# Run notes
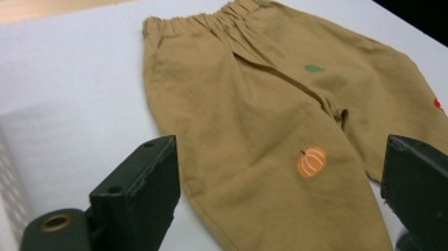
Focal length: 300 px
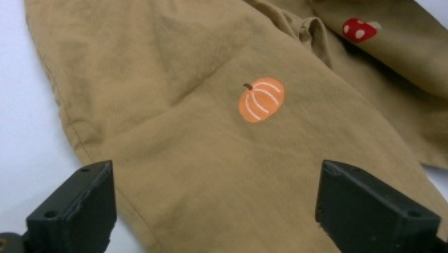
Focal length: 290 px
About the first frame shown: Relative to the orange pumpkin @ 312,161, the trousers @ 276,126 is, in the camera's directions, 3.1 cm to the left, 3.2 cm up and 1.5 cm forward.
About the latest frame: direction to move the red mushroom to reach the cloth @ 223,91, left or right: left
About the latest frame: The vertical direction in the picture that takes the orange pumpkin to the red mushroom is up.
